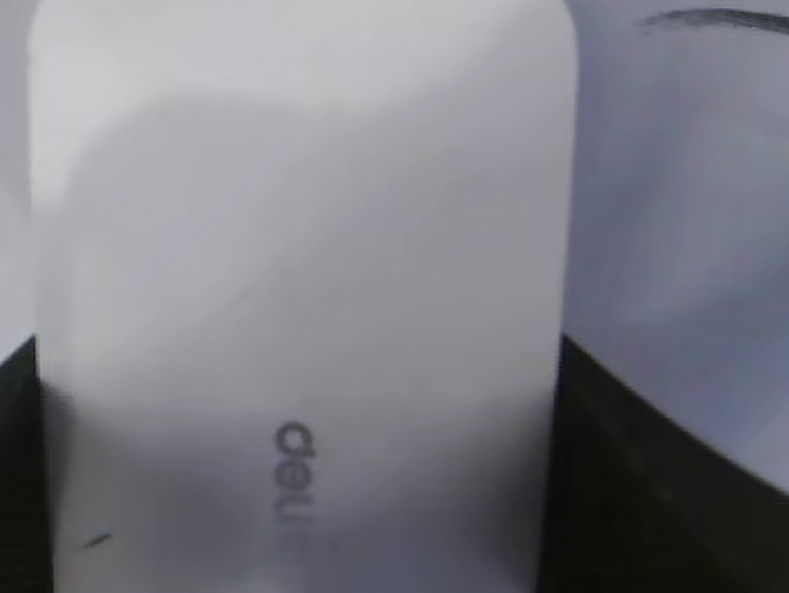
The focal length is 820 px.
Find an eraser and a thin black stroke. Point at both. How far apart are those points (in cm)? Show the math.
Eraser: pixel (297, 209), depth ≈ 8.7 cm
Thin black stroke: pixel (739, 24), depth ≈ 12.8 cm
Offset in the image plane ≈ 7.3 cm
Depth offset = 12.8 − 8.7 = 4.1 cm
Straight-line distance = √(offset in the image plane² + depth offset²) = √(7.3² + 4.1²) = 8.4 cm
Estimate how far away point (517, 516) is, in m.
0.10
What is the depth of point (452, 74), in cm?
8.5
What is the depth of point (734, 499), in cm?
7.3
